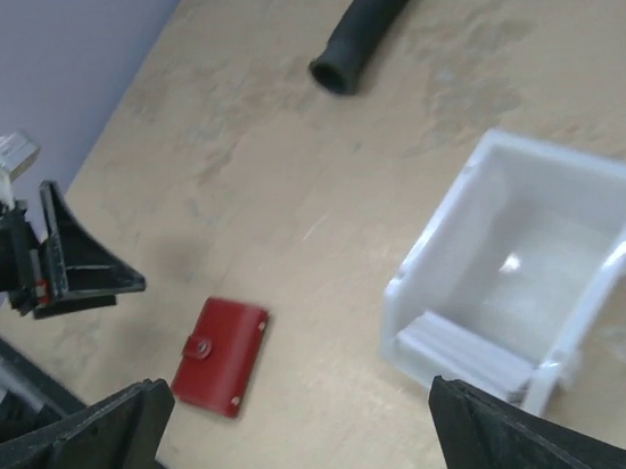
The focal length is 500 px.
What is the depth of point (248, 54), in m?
0.661
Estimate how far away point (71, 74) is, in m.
0.745
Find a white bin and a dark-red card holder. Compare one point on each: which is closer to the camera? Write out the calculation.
White bin: pixel (542, 225), depth: about 38.5 cm
Dark-red card holder: pixel (220, 351), depth: about 46.6 cm
Compare the depths: 38.5 < 46.6
Closer: white bin
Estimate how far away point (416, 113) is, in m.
0.488
